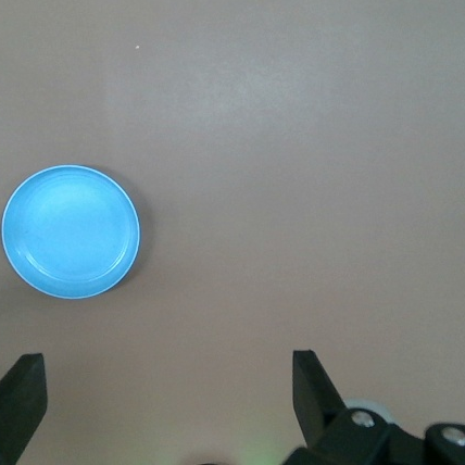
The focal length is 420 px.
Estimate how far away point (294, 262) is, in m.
0.657
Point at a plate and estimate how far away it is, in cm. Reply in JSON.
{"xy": [71, 229], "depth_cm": 62.4}
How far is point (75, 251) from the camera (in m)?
0.629
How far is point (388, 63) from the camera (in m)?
0.617
